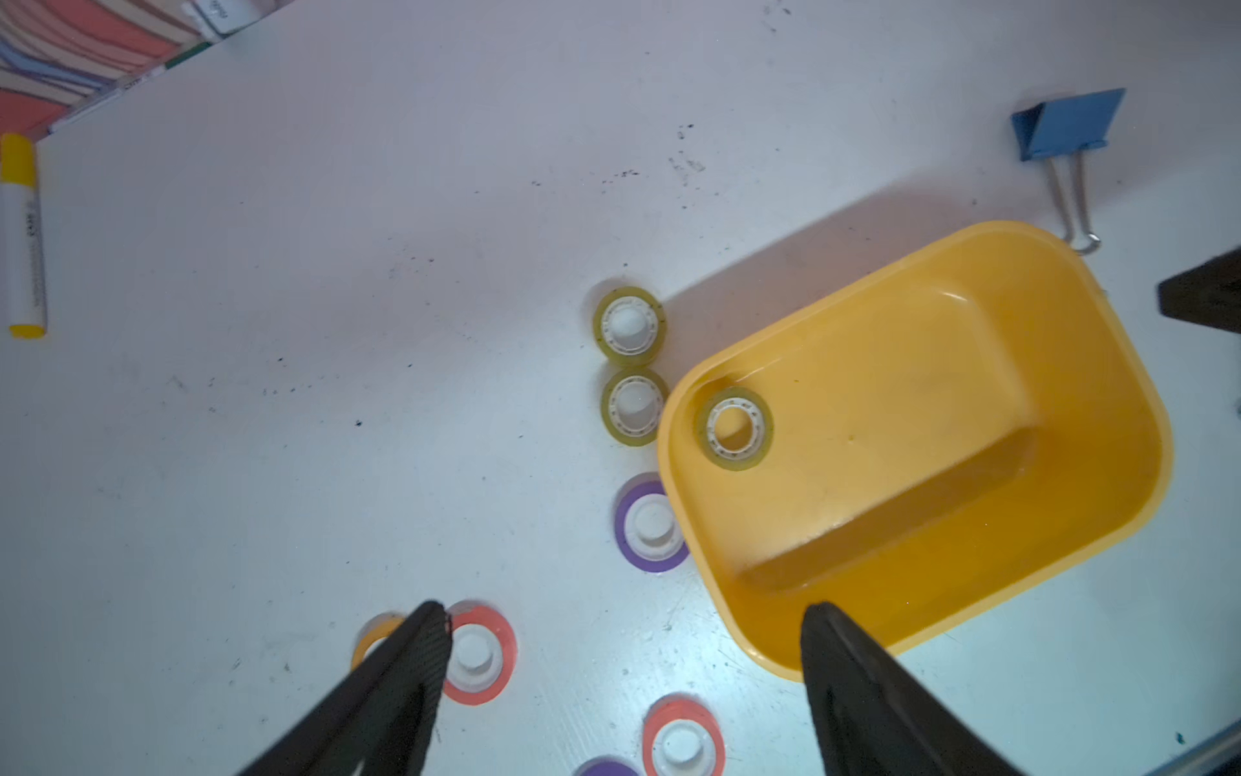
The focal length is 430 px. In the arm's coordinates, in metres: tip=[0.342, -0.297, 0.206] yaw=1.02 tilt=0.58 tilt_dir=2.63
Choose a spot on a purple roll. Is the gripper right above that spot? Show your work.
Purple roll: pixel (648, 531)
Going straight down, the gripper lands at: (628, 501)
Offset right in the image ≈ 0.013 m
Offset up in the image ≈ -0.019 m
Image right, in the arm's axes = (cos(yaw), sin(yaw)) = (cos(1.02), sin(1.02)) = (0.523, 0.852)
Image up, in the arm's axes = (-sin(yaw), cos(yaw)) = (-0.852, 0.523)
Move = offset right · image right + offset up · image up = 0.013 · (0.523, 0.852) + (-0.019) · (-0.852, 0.523) = (0.023, 0.001) m
Target = tip + move = (0.342, -0.297) + (0.023, 0.001) = (0.365, -0.296) m
Length of the move = √(0.023² + 0.001²) = 0.023 m
Lined up (within 0.02 m)? 0.023 ≥ 0.02, so no
